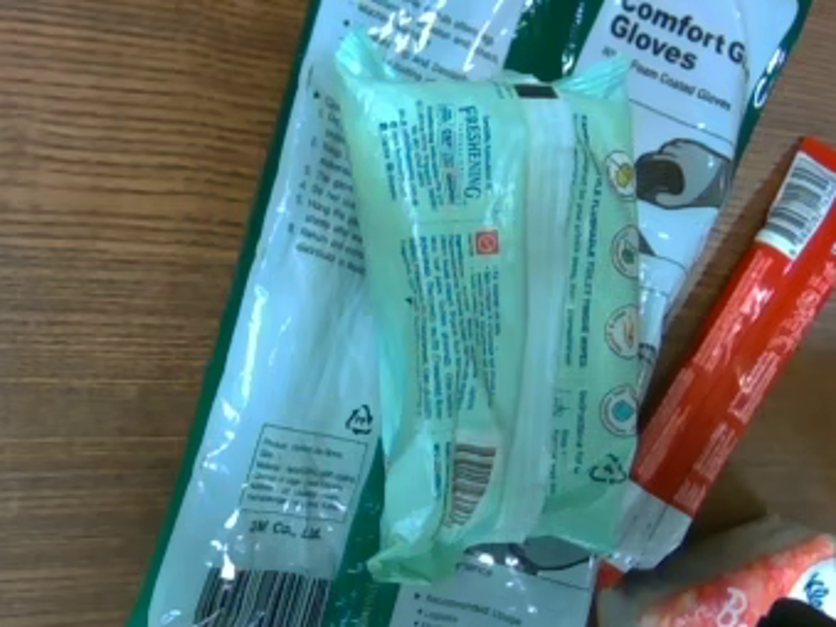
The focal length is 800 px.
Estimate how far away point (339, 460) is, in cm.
20.6
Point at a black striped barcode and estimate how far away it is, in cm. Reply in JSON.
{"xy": [260, 608], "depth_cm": 20.7}
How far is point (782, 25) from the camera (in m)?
0.23
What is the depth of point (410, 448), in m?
0.18
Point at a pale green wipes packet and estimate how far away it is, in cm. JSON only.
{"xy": [489, 159], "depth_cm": 17.9}
